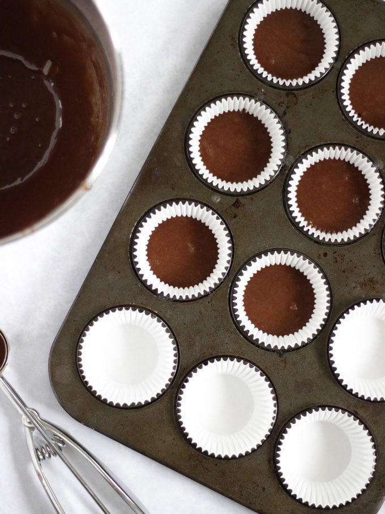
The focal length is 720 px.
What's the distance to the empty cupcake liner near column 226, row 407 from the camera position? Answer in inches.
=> 20.2 in
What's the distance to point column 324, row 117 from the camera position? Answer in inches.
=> 19.1 in
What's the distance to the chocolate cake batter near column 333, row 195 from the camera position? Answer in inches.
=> 19.6 in
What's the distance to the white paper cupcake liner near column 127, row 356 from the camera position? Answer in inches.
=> 20.0 in
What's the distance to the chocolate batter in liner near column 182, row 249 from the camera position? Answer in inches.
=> 19.5 in
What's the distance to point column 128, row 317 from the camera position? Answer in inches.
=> 19.4 in
